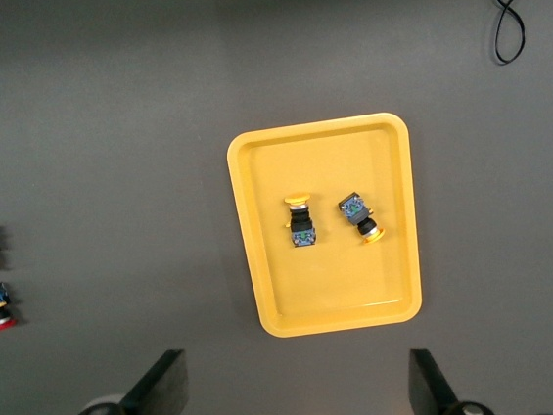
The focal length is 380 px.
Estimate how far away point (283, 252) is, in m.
0.62
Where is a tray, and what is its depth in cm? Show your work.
Location: (333, 281)
Edge pixels: (314, 122), (343, 329)
Apparent size = √((343 − 314)² + (329 − 122)²) = 209 px
True size ≈ 33.6 cm
Depth = focal length × true size / apparent size = 380 × 33.6 / 209 = 61.1 cm
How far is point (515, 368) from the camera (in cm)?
67.4
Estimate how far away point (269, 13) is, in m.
0.53
